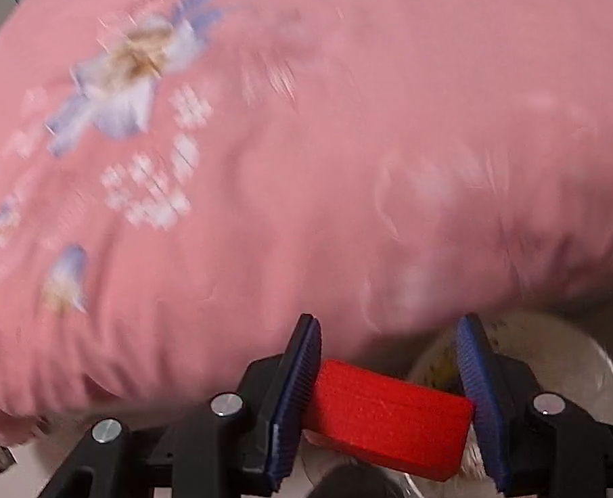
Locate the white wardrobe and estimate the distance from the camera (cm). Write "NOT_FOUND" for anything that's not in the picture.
NOT_FOUND
Locate the red block and estimate the distance from the camera (cm). Write "NOT_FOUND" for anything that's not in the picture.
(388, 415), 9cm
Locate a pink floral bed and estimate the distance from the camera (cm). Write "NOT_FOUND" for anything that's not in the picture.
(321, 127), 23cm
